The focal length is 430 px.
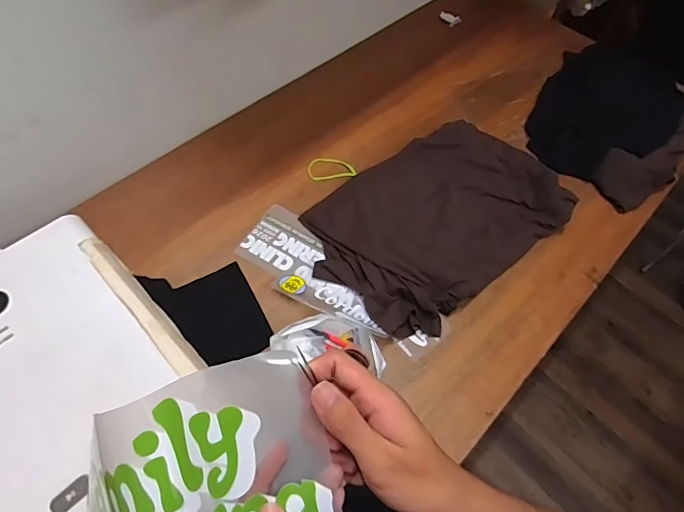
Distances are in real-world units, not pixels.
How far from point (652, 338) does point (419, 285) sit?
4.635 ft

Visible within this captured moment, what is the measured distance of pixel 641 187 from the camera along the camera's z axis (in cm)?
102.2

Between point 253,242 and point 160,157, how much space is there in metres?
0.35

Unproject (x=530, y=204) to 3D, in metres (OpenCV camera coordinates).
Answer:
(0.417, -0.114, 0.960)

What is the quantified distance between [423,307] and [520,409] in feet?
3.29

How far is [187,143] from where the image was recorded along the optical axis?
106.9 cm

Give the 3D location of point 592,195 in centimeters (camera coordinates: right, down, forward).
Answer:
(58.6, -14.1, 101.4)

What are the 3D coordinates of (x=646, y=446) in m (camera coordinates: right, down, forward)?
(1.068, 0.669, 1.522)

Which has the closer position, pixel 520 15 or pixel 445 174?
pixel 445 174

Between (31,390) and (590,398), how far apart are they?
1.71 metres

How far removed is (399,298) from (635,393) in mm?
1298

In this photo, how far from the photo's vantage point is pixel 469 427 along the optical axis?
2.503 ft

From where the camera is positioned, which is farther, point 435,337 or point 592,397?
point 592,397

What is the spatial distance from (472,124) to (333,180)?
0.40 m

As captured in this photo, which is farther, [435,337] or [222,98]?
[222,98]

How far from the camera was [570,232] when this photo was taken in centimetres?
94.3

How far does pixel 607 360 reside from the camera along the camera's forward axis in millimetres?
1655

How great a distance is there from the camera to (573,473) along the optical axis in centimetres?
148.5

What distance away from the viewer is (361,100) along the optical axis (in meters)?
1.18

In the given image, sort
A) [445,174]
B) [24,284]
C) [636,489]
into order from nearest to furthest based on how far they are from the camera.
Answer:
[24,284], [445,174], [636,489]

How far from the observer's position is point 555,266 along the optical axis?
92.7 centimetres

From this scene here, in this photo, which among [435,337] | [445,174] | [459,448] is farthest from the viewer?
[445,174]

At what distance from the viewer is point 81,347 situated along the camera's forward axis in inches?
24.52
